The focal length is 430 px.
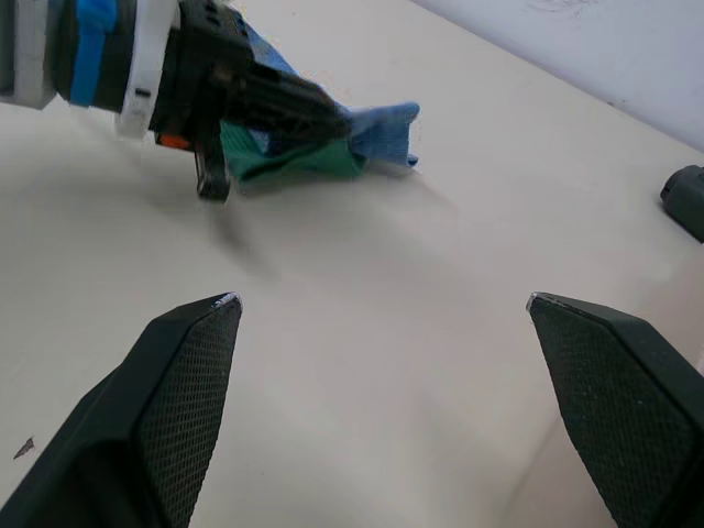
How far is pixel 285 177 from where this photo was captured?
0.909ft

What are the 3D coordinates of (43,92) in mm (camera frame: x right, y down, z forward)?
(-120, -66, 166)

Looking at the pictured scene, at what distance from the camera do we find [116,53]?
16.6 centimetres

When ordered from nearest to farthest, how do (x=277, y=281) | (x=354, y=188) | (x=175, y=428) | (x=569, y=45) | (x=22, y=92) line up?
(x=175, y=428) → (x=22, y=92) → (x=277, y=281) → (x=354, y=188) → (x=569, y=45)

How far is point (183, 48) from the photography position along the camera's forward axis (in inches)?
6.89

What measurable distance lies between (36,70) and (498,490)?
0.793 ft

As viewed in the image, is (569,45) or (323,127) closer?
(323,127)

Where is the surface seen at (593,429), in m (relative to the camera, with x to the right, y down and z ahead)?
(0.043, 0.030, 0.077)

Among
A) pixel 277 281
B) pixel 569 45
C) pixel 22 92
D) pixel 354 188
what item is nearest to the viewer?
pixel 22 92

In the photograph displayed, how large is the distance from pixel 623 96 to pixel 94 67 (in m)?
0.624

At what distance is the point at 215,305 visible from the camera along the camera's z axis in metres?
0.090

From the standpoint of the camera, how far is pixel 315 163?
28.0 cm

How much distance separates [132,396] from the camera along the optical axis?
6.0cm

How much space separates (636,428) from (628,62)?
2.082ft

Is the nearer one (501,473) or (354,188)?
(501,473)

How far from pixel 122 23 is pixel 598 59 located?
0.603m

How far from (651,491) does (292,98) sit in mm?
207

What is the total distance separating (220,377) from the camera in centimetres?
8.8

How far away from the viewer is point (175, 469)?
66 mm

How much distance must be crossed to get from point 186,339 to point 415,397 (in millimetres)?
145

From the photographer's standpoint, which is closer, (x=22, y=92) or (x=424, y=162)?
(x=22, y=92)

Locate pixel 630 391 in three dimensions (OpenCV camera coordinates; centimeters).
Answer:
(4.4, 2.0, 6.7)

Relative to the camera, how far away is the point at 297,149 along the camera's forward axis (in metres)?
0.260
